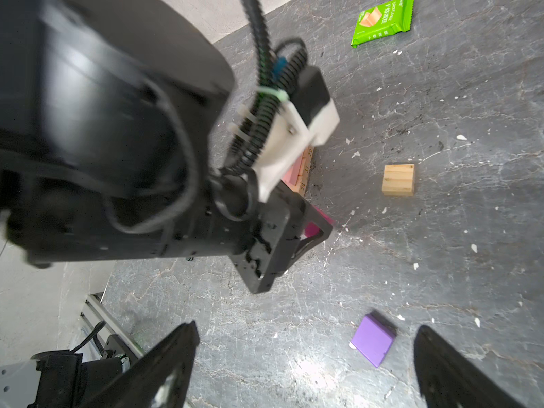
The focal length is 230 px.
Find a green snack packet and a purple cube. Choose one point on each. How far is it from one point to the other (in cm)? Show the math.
Green snack packet: at (382, 21), depth ≈ 31.4 cm
Purple cube: at (374, 341), depth ≈ 20.8 cm
Offset across the image ≈ 35.6 cm
Depth offset = 31.4 - 20.8 = 10.6 cm
Total distance = √(offset across the image² + depth offset²) = √(35.6² + 10.6²) = 37.1 cm
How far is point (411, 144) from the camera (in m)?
0.258
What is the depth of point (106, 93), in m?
0.069
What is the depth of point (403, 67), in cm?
29.2
